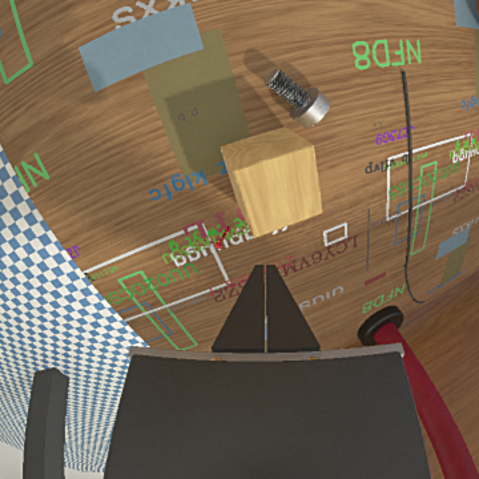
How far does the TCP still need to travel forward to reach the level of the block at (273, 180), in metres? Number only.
0.063
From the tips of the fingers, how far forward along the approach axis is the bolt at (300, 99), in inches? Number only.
4.2
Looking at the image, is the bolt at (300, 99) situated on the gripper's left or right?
right
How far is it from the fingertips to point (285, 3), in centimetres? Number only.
19.2
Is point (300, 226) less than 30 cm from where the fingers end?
yes
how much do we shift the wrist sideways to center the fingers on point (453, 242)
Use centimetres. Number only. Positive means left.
-31.6
